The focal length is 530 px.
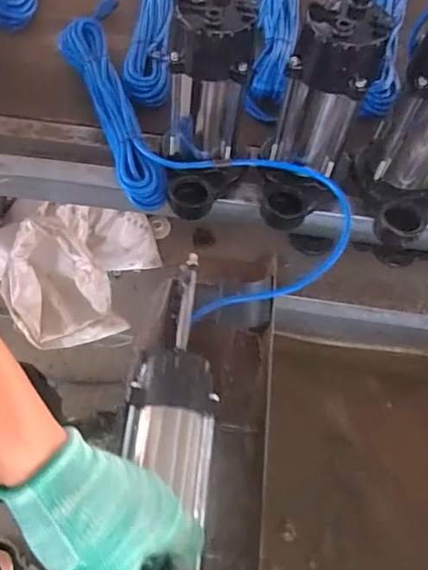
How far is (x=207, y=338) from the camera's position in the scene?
622mm

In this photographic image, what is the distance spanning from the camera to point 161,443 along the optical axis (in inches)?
18.70

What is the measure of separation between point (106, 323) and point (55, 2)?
0.709m

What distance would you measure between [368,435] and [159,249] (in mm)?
1003

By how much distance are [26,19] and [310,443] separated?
0.785 m

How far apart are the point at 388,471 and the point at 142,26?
732mm

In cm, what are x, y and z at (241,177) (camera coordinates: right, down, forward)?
(3.3, -14.5, 71.7)

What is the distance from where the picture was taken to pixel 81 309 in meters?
1.281

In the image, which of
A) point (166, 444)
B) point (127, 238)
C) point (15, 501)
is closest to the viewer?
point (15, 501)

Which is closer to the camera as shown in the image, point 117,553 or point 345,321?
point 117,553

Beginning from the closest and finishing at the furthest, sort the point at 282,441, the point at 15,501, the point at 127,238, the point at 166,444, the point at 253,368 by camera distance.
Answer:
1. the point at 15,501
2. the point at 166,444
3. the point at 253,368
4. the point at 282,441
5. the point at 127,238

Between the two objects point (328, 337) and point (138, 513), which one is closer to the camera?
point (138, 513)

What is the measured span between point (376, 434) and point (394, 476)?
0.052 meters

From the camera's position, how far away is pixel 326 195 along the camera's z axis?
0.704 metres

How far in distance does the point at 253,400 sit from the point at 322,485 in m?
0.172

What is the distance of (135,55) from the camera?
0.793 m

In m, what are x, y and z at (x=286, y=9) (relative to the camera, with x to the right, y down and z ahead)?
(0.114, -0.450, 0.872)

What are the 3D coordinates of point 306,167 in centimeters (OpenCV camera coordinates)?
(11.2, -14.8, 67.9)

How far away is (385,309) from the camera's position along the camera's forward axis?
0.668m

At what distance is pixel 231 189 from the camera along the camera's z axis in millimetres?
724

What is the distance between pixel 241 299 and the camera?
0.599 m

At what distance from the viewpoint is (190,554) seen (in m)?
0.352

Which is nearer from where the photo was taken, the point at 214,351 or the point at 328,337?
the point at 214,351
